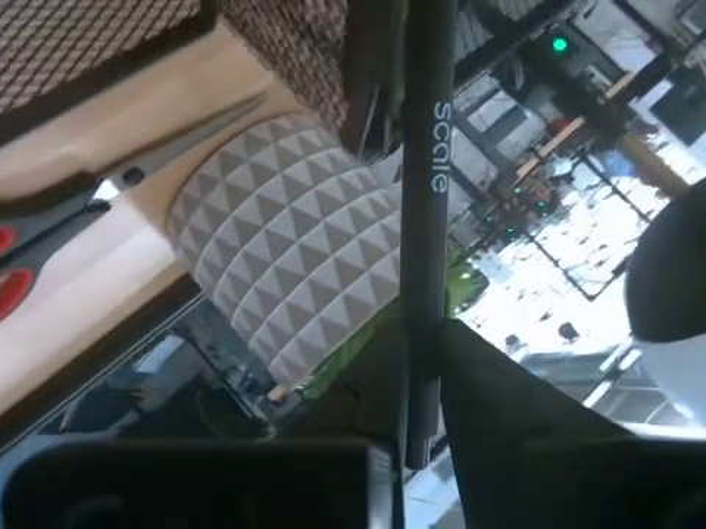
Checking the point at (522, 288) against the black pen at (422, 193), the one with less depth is the black pen at (422, 193).
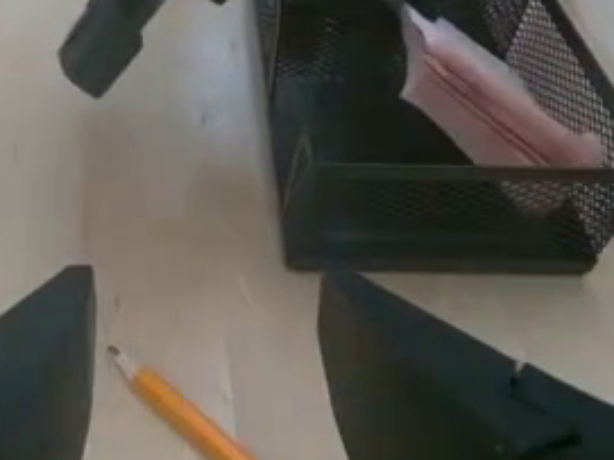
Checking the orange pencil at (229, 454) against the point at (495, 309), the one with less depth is the orange pencil at (229, 454).
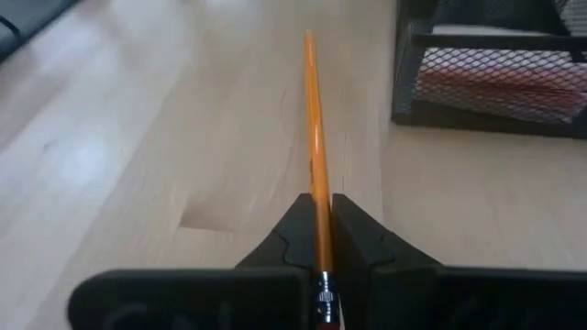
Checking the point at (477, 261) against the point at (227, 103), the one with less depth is the point at (477, 261).
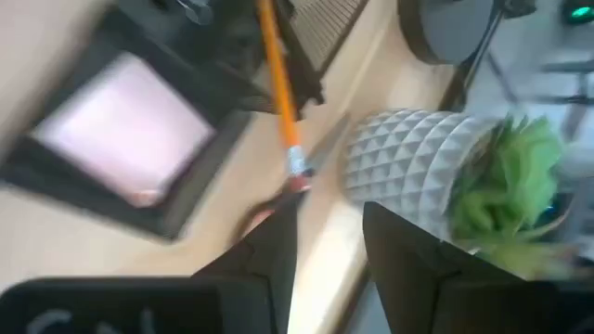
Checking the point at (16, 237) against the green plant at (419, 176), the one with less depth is the point at (16, 237).
